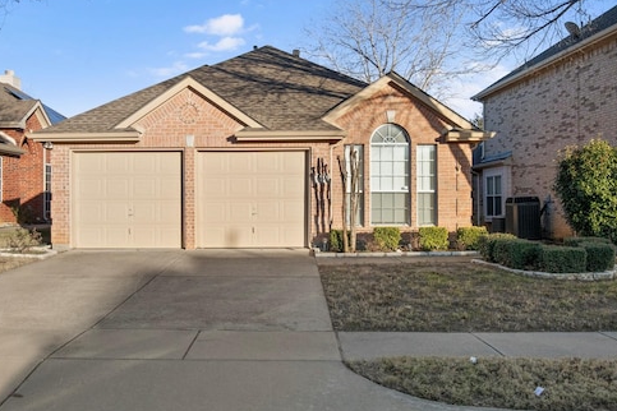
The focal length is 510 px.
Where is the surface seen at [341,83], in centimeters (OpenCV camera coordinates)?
(103, -381, 1588)

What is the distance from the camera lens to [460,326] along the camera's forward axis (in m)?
6.61

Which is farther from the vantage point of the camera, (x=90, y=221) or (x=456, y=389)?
(x=90, y=221)

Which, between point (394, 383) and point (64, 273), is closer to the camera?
point (394, 383)

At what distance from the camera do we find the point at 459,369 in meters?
4.94

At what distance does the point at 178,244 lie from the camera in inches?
500

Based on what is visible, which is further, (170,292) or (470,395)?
(170,292)

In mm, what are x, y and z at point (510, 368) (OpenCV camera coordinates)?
(1915, 1547, 4950)

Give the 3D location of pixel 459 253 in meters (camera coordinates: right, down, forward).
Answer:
(3.56, 1.13, 12.22)

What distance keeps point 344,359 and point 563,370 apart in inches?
81.7

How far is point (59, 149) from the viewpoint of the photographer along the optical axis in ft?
41.0

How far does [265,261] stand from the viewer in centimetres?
1107

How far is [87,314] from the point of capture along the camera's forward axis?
22.6 feet

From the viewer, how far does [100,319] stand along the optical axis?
666 centimetres

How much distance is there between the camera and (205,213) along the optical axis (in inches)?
499

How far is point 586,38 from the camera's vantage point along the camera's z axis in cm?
1430

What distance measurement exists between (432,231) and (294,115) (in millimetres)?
4620

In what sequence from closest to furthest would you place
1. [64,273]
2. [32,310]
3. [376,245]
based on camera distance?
[32,310] < [64,273] < [376,245]

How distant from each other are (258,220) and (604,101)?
9.94 m

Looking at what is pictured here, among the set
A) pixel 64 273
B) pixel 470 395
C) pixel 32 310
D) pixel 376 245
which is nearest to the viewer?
pixel 470 395

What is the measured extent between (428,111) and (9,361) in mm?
11119

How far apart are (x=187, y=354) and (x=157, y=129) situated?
329 inches

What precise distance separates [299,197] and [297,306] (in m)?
5.65
